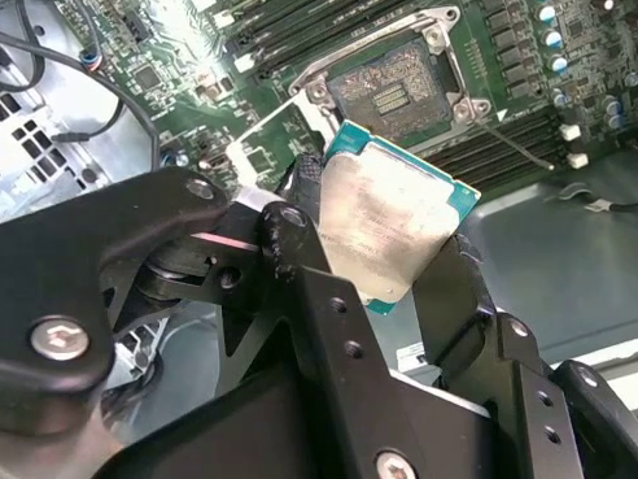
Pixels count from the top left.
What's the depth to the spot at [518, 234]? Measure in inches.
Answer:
11.9 inches
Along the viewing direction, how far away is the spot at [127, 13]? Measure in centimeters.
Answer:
28.4 centimeters
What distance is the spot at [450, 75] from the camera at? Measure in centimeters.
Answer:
28.9 centimeters
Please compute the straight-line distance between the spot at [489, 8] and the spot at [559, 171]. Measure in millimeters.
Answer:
110 millimeters
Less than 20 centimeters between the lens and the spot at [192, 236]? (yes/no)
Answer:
yes
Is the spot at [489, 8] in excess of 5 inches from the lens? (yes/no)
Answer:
yes
